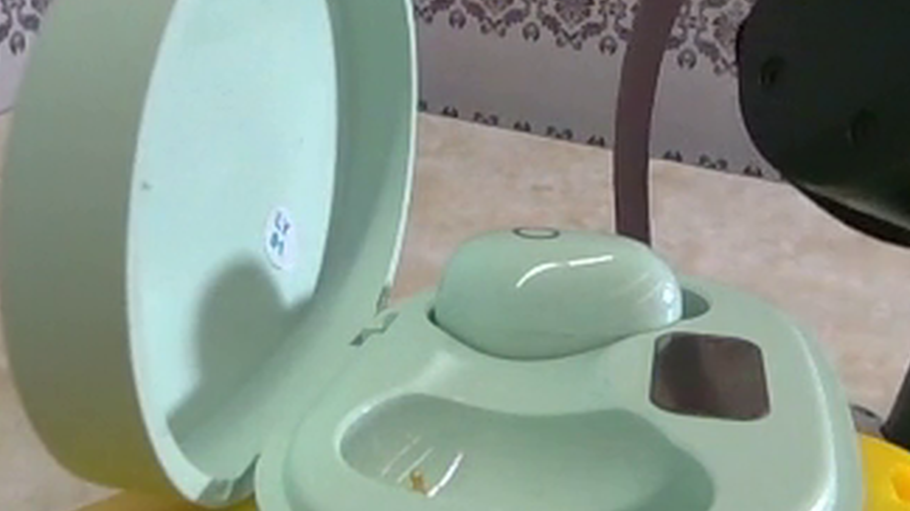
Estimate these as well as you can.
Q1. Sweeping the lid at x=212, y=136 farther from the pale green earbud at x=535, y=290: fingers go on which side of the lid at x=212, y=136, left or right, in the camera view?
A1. right

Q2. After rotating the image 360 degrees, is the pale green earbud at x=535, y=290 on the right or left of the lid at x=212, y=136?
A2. right

